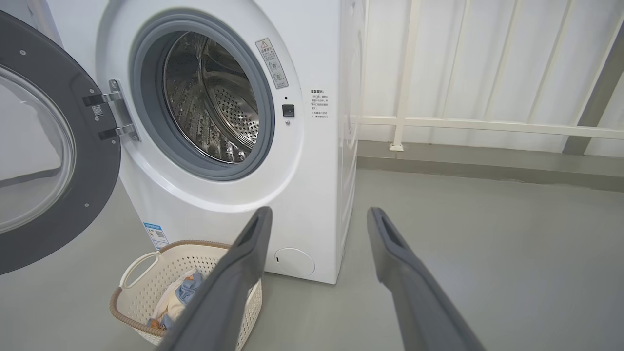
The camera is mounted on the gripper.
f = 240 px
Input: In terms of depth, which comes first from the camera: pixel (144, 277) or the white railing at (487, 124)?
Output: It looks like pixel (144, 277) is nearer.
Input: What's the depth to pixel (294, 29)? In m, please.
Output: Somewhere near 0.353 metres.
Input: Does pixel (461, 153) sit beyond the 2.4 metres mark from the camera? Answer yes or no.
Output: No.
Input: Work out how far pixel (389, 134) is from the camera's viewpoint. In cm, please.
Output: Close to 130.2 centimetres.
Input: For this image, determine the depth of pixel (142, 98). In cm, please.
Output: Maybe 50.4 centimetres.
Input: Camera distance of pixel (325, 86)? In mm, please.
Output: Close to 380 millimetres.
